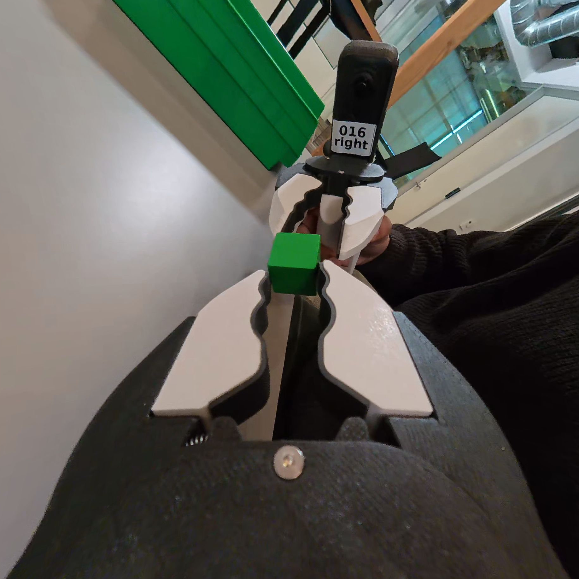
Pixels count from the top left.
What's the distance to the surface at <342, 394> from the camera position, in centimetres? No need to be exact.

Around 7 cm.

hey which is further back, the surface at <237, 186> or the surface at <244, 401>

The surface at <237, 186>.

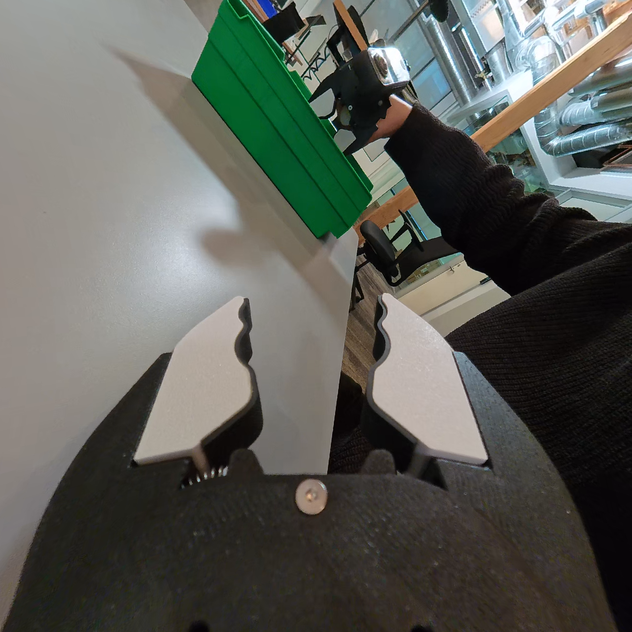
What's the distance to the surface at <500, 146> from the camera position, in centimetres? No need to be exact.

Around 446 cm.

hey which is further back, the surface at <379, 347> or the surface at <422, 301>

The surface at <422, 301>.

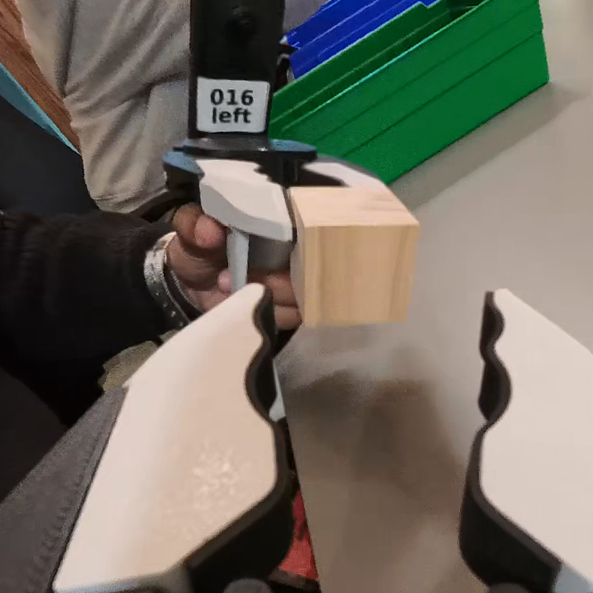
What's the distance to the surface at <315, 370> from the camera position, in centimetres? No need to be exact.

Around 35 cm.

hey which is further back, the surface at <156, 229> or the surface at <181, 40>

The surface at <181, 40>.

